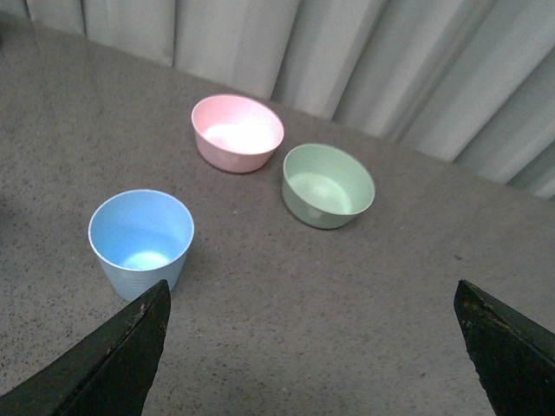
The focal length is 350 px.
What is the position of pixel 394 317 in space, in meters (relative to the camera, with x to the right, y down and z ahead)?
(0.125, 0.114, 0.372)

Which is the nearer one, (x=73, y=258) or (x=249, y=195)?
(x=73, y=258)

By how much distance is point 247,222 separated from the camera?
0.40m

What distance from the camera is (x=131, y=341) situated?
0.252 ft

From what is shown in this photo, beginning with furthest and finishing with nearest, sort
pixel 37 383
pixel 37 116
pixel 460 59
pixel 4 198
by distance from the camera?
pixel 460 59
pixel 37 116
pixel 4 198
pixel 37 383

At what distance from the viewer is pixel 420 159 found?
0.60 m

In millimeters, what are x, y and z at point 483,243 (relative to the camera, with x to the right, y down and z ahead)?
(298, 45, 497)

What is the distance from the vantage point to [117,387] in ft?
0.24

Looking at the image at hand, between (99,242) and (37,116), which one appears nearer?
(99,242)

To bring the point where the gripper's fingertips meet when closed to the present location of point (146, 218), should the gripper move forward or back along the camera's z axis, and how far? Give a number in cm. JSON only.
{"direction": "forward", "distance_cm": 20.5}

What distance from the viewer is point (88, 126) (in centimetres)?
42.8

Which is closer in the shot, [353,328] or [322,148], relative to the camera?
[353,328]

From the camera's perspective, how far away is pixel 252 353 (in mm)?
307

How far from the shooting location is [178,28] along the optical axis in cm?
53.4

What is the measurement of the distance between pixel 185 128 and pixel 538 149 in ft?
1.91

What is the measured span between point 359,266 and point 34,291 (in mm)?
322

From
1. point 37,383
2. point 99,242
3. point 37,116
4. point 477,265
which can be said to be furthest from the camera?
point 477,265

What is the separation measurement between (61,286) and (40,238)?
5.7 centimetres

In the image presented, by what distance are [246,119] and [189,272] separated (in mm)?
251

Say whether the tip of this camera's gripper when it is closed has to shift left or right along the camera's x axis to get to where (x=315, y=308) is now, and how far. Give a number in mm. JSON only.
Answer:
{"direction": "right", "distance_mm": 30}

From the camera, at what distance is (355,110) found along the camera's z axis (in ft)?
2.00

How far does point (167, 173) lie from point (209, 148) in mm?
58

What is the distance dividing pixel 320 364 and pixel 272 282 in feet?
0.30

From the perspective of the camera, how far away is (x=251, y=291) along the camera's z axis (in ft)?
1.13

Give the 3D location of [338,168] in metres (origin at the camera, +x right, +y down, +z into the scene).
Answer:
(0.081, -0.059, 0.465)

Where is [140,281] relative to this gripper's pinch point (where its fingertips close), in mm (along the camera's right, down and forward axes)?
(-110, 29, 155)

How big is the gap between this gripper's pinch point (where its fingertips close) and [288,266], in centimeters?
27.8
